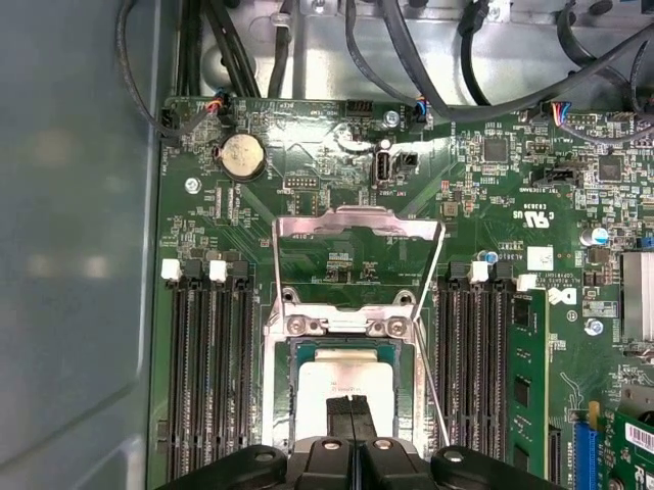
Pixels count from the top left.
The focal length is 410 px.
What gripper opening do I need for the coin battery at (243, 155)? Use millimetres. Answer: 21 millimetres.
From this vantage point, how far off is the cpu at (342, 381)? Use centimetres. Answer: 18 centimetres.
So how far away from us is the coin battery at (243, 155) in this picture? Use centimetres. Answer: 19 centimetres.
